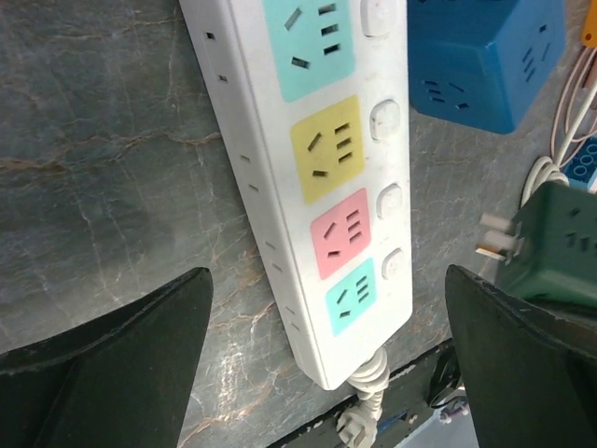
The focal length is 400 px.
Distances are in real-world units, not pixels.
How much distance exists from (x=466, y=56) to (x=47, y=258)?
0.553 ft

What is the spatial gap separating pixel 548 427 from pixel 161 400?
9.2 cm

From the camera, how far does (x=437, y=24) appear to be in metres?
0.163

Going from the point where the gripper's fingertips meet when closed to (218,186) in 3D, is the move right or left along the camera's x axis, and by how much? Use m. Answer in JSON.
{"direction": "left", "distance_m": 0.042}

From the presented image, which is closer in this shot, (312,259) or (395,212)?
(312,259)

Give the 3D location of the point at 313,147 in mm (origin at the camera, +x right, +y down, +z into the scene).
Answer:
(6, -28, 148)

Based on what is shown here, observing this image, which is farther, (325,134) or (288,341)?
(288,341)

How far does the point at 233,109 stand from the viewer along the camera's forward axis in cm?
13.5

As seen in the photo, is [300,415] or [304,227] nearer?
[304,227]

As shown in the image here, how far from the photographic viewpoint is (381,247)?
0.204m

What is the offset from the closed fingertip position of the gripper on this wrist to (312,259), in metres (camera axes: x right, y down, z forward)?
(-0.004, -0.004, 0.023)

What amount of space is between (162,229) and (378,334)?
0.143m

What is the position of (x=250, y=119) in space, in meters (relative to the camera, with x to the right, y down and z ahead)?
(-0.015, -0.033, 0.129)

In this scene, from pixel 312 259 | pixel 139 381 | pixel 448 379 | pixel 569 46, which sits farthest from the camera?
pixel 448 379

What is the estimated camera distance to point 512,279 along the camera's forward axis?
0.624ft

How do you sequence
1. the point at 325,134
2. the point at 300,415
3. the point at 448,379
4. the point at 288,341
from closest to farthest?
the point at 325,134, the point at 288,341, the point at 300,415, the point at 448,379

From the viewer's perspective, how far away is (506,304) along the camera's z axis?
0.327 ft

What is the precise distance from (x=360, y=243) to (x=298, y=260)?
3.8 centimetres

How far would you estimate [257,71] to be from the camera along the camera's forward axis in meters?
0.122

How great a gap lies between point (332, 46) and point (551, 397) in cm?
11.9

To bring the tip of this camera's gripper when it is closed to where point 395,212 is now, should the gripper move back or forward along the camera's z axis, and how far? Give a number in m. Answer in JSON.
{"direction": "forward", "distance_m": 0.051}

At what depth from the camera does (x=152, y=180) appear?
14.7cm

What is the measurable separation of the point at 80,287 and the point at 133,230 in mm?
26

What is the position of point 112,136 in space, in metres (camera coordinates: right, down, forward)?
(-0.059, -0.028, 0.134)

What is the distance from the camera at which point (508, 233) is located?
0.202 meters

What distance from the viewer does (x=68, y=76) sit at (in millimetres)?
120

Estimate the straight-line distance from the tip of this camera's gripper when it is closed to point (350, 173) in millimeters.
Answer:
45
